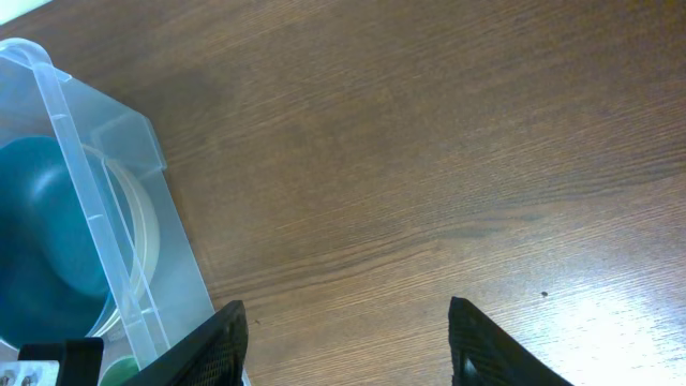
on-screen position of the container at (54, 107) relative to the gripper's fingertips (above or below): above
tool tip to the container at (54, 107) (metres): 0.286
